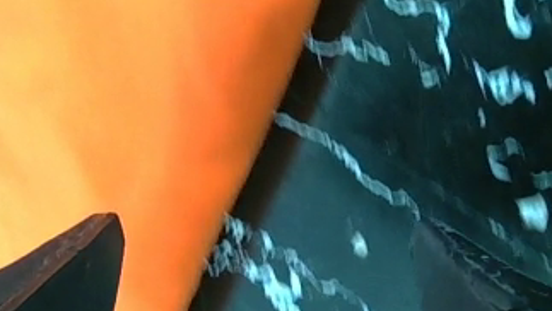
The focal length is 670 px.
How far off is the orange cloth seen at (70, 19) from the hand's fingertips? 0.085 m
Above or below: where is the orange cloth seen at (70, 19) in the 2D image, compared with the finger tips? above
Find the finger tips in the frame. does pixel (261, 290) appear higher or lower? lower
